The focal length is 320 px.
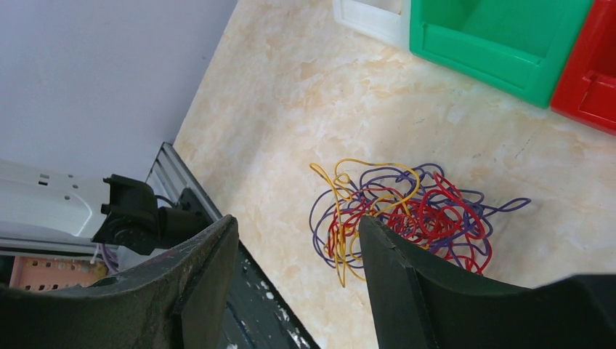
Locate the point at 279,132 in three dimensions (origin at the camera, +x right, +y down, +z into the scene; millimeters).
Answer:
(-39, -59, 426)

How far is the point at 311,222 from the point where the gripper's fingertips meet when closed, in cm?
20.0

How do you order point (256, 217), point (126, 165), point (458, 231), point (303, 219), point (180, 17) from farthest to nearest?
point (126, 165), point (180, 17), point (256, 217), point (303, 219), point (458, 231)

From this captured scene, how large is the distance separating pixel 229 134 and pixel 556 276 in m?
0.45

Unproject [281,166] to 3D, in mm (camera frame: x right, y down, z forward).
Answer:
(-34, -13, 405)

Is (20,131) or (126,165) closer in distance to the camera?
(20,131)

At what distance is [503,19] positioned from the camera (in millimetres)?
250

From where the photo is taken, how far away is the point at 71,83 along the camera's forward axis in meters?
0.58

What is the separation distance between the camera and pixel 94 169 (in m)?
0.67

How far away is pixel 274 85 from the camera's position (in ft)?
1.52

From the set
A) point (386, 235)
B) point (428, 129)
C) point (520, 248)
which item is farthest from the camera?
point (428, 129)

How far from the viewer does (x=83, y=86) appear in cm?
59.4

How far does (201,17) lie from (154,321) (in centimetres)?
71.4

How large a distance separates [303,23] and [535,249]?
0.40m

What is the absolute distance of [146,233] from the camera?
1.339 ft

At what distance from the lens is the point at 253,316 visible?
1.209 feet

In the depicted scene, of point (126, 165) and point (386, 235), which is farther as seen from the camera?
point (126, 165)

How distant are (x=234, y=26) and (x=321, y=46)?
0.29 meters

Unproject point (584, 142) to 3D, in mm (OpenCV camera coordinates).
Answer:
(177, -22, 199)

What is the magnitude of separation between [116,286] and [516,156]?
0.818 feet

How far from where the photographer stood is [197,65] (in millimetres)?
688

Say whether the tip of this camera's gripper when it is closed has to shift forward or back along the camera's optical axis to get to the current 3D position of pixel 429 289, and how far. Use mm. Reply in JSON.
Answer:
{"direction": "back", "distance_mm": 79}

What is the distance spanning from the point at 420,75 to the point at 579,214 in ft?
0.55

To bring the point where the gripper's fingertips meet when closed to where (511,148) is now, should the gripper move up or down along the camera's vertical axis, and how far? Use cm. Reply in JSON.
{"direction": "up", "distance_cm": 4.1}

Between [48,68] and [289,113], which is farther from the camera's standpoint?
[48,68]

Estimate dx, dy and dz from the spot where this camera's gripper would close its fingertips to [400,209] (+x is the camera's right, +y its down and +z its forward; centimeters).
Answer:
(8.0, 0.7, 11.1)

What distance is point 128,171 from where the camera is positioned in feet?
2.32
